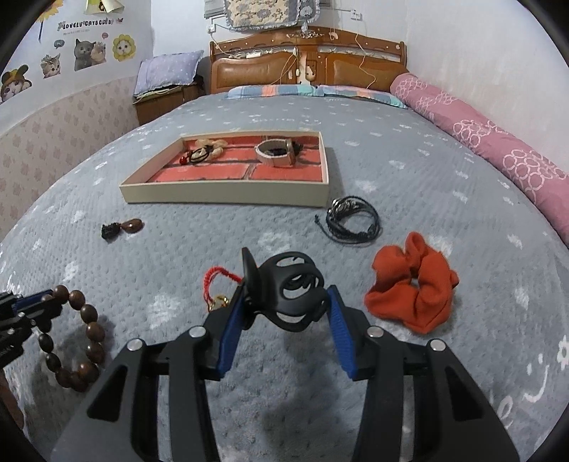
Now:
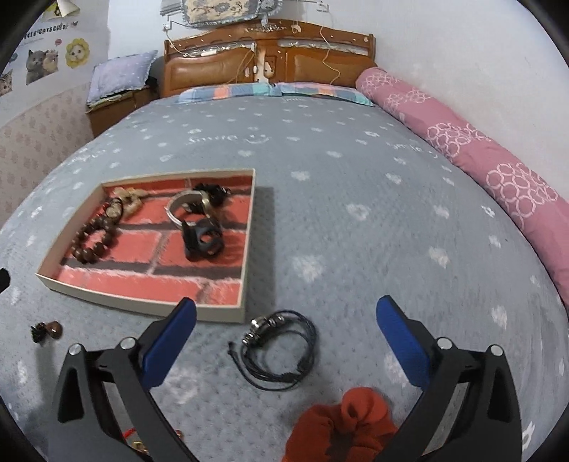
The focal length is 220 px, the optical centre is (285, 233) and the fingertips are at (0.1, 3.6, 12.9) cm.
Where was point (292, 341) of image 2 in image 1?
[361, 219]
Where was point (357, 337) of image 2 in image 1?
[406, 222]
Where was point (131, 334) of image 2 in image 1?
[228, 215]
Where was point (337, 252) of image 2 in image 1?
[385, 180]
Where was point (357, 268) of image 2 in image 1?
[401, 188]
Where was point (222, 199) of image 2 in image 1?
[298, 150]
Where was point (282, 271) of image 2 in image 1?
[349, 186]
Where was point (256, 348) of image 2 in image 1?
[337, 220]
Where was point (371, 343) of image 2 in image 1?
[416, 226]
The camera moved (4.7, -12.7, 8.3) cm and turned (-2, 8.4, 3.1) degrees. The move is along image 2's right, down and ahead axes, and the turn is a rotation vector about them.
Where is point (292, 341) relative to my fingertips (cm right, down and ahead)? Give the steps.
Match in image 1: (361, 219)
Lens distortion: too large to triangulate
Depth by eye ≈ 18.1 cm
Right of the camera ≈ 0.6 cm
Down from the camera ≈ 9.7 cm
Offset = (right, down, depth) − fingertips = (0.6, 9.7, 18.1) − (0.1, 3.6, 12.9) = (0.5, 6.1, 5.2) cm
Between the fingers? no
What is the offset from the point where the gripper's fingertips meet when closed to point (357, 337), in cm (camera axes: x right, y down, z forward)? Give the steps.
Match in image 1: (406, 222)
Lens distortion: too large to triangulate
Depth by eye ≈ 18.2 cm
Right of the camera ≈ 6.8 cm
Down from the camera ≈ 9.8 cm
Offset = (right, down, depth) − fingertips = (6.8, 9.8, 18.2) − (0.1, 3.6, 12.9) = (6.7, 6.2, 5.3) cm
Between the fingers? no
